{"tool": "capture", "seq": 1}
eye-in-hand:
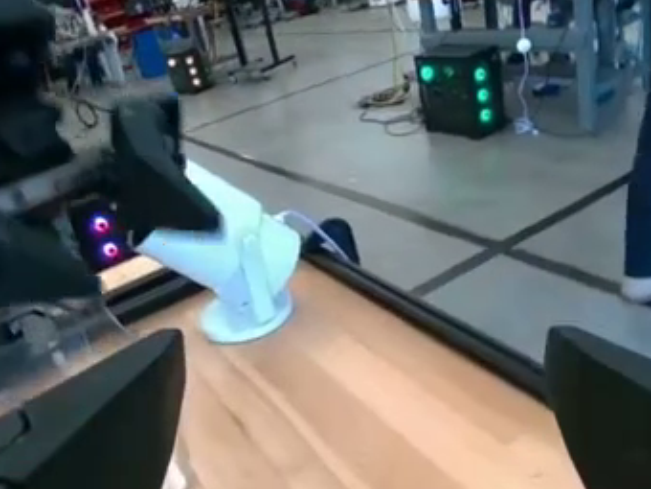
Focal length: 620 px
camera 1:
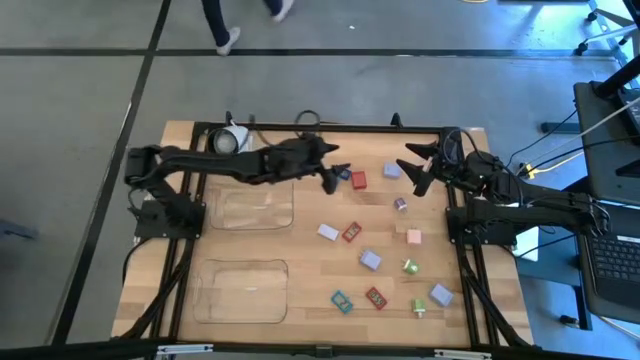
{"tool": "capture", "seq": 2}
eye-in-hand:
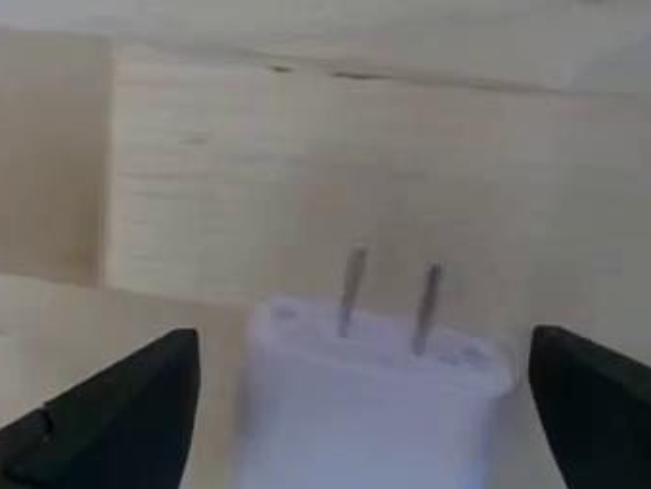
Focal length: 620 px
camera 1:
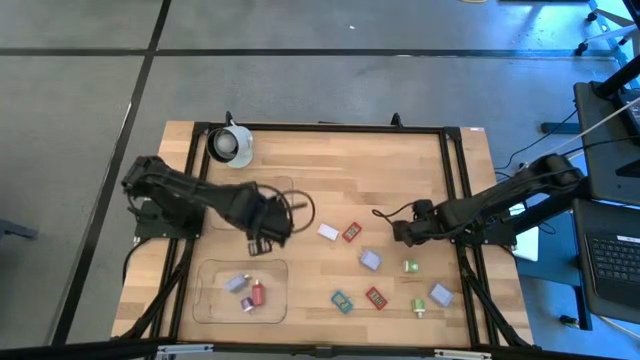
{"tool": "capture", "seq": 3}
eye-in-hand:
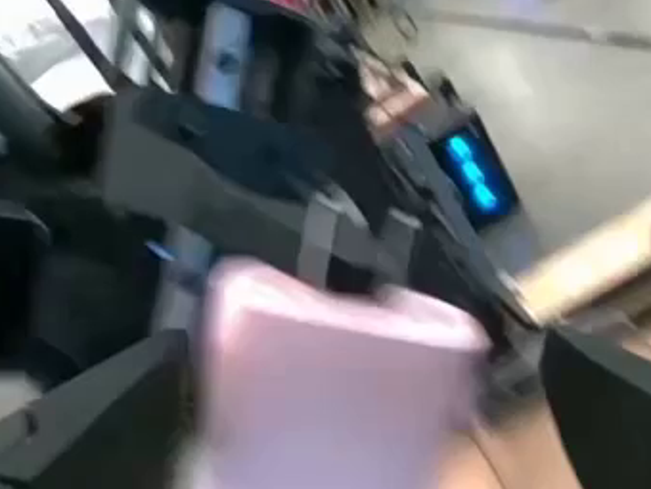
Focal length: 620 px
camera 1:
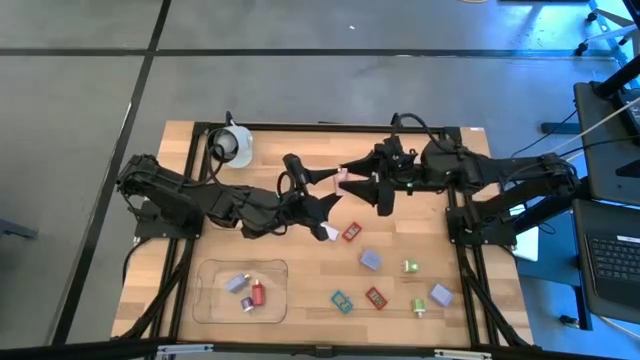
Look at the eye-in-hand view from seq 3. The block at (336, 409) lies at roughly 0.10 m from the camera.
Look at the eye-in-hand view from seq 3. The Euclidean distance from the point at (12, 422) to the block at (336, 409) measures 0.05 m.
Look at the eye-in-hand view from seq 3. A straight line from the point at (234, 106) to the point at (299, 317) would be 0.10 m long.
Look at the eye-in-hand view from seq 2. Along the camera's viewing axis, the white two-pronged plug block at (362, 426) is 0.11 m out.
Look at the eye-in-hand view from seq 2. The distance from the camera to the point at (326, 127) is 0.11 m.
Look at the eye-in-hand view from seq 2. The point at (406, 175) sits 0.11 m from the camera.
